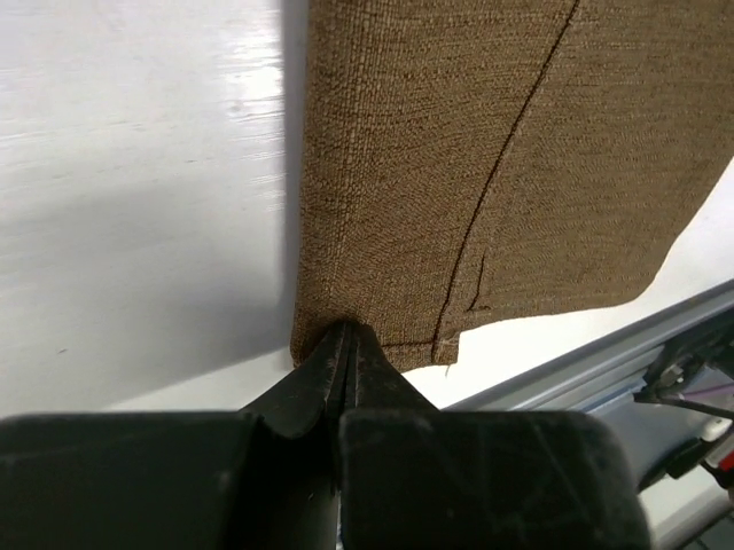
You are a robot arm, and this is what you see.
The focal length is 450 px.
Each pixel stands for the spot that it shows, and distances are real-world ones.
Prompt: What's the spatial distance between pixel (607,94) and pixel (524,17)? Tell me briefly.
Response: 44mm or so.

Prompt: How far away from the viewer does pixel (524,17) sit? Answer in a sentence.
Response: It's about 107mm away.

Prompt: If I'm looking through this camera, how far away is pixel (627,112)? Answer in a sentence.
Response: Pixel (627,112) sits about 143mm away.

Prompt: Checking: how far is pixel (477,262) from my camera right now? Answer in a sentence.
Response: That's 156mm.

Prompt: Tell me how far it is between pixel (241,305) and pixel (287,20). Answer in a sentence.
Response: They're about 73mm apart.

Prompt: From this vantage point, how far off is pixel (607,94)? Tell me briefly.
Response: Estimated at 134mm.

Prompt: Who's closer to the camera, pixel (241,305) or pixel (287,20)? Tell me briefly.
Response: Going with pixel (287,20).

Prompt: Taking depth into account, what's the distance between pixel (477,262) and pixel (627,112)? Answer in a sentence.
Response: I get 67mm.

